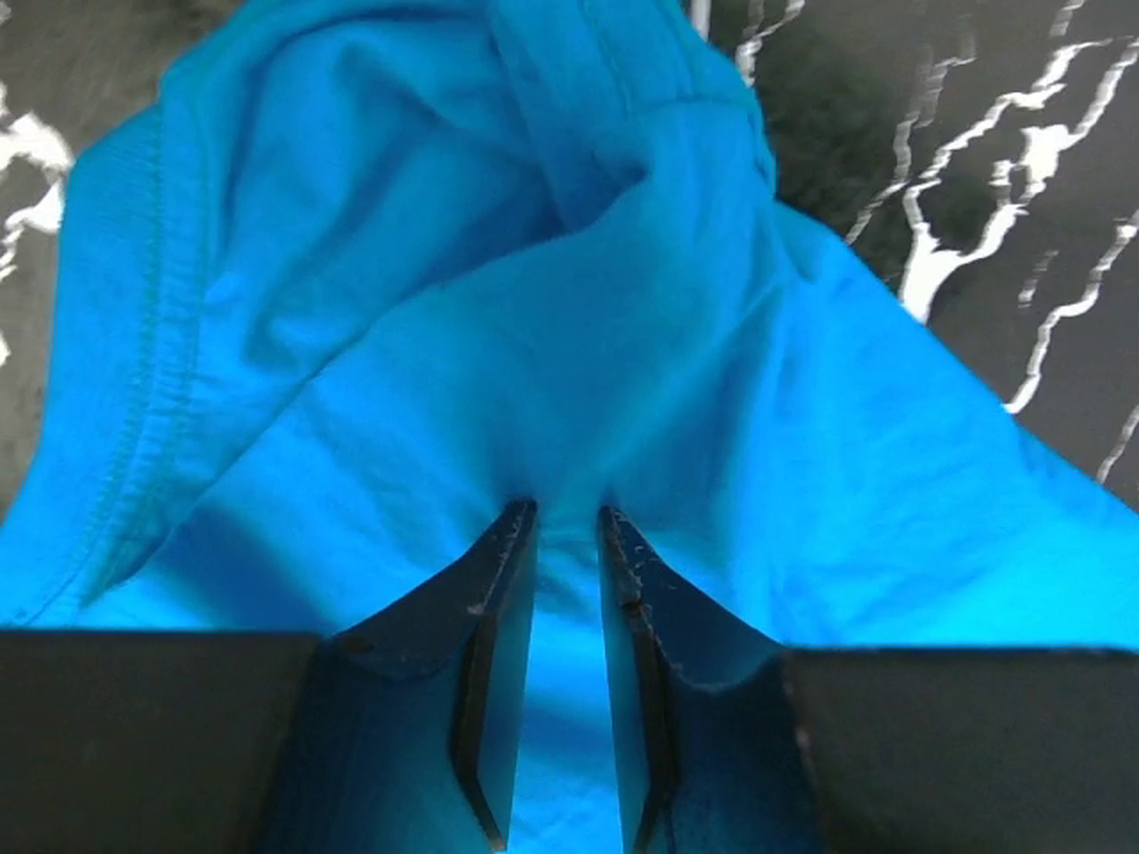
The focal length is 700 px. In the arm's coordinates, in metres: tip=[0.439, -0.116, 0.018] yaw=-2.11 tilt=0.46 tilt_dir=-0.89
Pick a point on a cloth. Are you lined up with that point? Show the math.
Cloth: at (417, 265)
Spot straight below the gripper: (563, 523)
Error right in the image ≈ -0.027 m
Error up in the image ≈ 0.055 m
Image right, in the arm's axes = (cos(yaw), sin(yaw)) = (cos(-2.11), sin(-2.11)) = (-0.513, -0.858)
Image up, in the arm's axes = (-sin(yaw), cos(yaw)) = (0.858, -0.513)
Move = error right · image right + error up · image up = -0.027 · (-0.513, -0.858) + 0.055 · (0.858, -0.513) = (0.061, -0.005) m
Goal = tip + move = (0.439, -0.116) + (0.061, -0.005) = (0.500, -0.121) m
Length of the move = √(0.061² + (-0.005)²) = 0.061 m
Lined up (within 0.02 m)? 0.061 ≥ 0.02, so no
